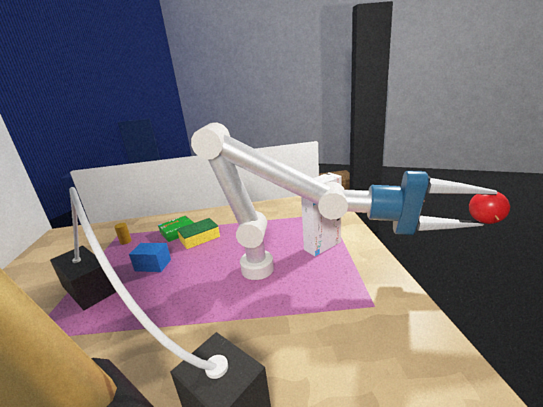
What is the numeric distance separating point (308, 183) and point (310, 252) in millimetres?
210

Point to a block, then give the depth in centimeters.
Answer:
(150,257), 67.1 centimeters

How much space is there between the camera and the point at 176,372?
0.321m

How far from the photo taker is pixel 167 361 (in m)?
0.468

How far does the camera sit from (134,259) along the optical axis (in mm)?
682

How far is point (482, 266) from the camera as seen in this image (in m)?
1.787

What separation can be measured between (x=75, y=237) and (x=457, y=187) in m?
0.725

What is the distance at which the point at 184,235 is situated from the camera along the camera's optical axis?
757 millimetres

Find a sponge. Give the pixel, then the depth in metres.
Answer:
(198, 233), 0.768 metres

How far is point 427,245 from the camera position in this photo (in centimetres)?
204.1

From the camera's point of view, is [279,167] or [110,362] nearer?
[110,362]

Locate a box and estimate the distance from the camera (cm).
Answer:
[172,227], 82.8 cm

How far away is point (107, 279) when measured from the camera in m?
0.612

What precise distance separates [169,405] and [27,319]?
281 millimetres

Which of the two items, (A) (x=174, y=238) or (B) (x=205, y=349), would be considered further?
(A) (x=174, y=238)

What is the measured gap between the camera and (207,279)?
0.644m

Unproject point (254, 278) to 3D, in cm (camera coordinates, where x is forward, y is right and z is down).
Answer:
(62.1, -3.6, 15.7)

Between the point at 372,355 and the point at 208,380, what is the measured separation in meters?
0.259

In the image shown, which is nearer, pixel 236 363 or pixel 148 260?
pixel 236 363

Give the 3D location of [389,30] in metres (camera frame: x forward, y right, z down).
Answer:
(1.712, 0.680, -0.997)

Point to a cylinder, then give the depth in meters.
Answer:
[123, 233], 0.807 meters
